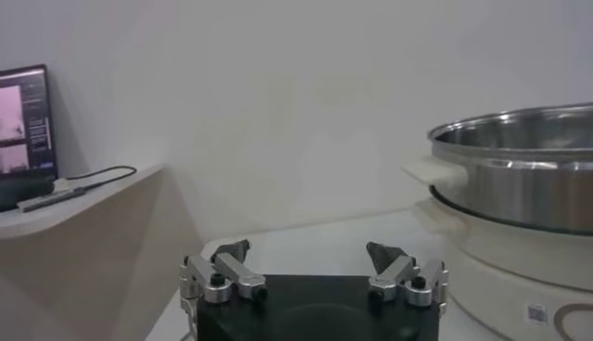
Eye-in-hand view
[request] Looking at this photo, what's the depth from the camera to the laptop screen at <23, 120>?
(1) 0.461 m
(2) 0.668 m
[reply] (2)
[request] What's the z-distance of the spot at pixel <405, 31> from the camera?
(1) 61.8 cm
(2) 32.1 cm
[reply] (1)
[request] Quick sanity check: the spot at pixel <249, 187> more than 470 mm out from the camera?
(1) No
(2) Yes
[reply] (2)
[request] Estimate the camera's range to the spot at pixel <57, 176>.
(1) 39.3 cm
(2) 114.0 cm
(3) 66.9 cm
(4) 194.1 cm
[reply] (3)
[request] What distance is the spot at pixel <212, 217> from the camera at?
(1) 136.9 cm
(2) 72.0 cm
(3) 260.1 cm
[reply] (2)
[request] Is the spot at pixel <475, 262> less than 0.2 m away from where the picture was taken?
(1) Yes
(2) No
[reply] (2)
